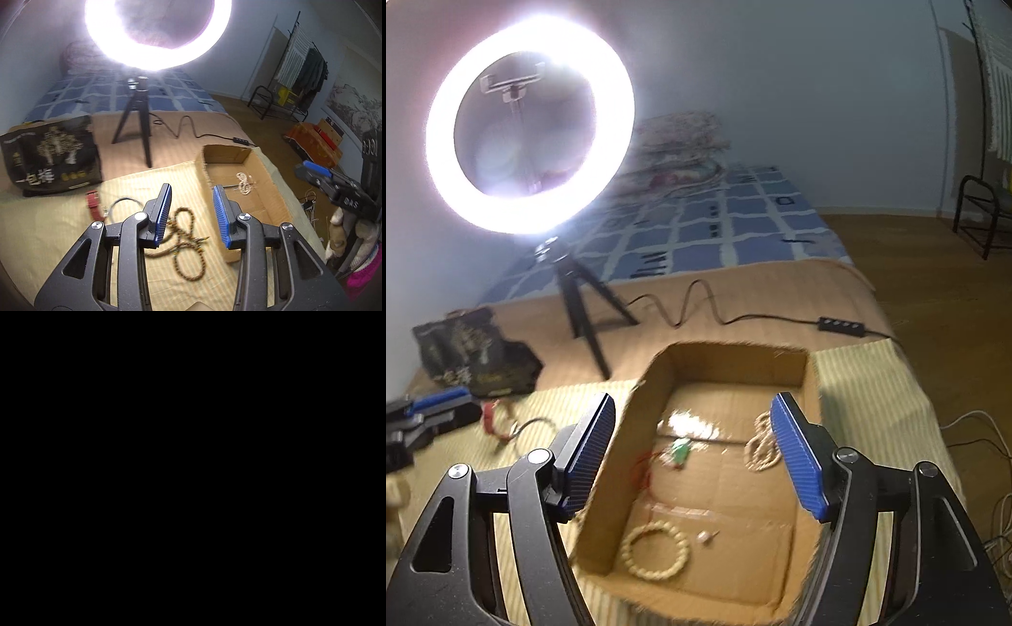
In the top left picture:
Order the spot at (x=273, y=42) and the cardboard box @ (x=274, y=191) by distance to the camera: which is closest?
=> The cardboard box @ (x=274, y=191).
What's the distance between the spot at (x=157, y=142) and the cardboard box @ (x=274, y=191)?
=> About 1.1ft.
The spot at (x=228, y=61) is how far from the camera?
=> About 5.1ft.
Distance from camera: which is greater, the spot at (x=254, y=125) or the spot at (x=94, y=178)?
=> The spot at (x=254, y=125).
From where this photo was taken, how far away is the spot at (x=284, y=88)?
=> About 5.5ft.
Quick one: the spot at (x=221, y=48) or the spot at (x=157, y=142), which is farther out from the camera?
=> The spot at (x=221, y=48).
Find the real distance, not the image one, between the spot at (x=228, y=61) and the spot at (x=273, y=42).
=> About 2.7ft.
